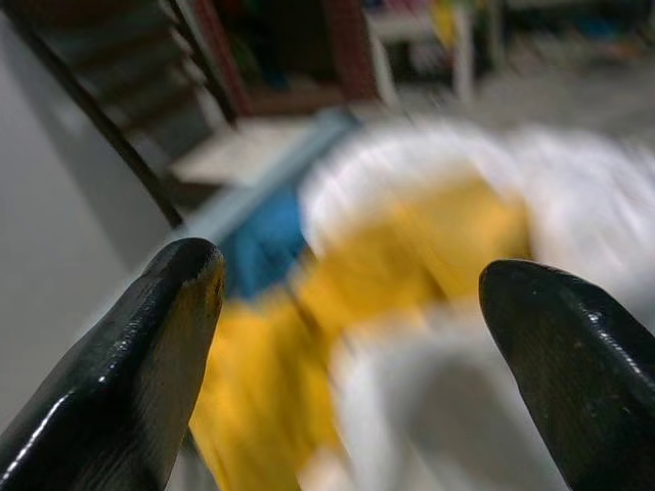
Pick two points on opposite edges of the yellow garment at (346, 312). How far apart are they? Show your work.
Real span ~ 21.8 cm
Endpoints: (204, 458), (478, 179)
Span in the image = sqrt((478 - 204)**2 + (458 - 179)**2) = 391 px
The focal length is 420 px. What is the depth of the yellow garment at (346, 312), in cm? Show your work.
Distance from the camera = focal length * real span / span in the image = 420 * 21.8 / 391 = 23.4 cm
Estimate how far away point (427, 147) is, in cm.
32.1
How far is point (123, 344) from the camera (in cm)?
6.1
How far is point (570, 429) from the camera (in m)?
0.071
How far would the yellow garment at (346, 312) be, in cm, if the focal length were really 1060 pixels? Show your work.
Distance from the camera = focal length * real span / span in the image = 1060 * 21.8 / 391 = 59.1 cm
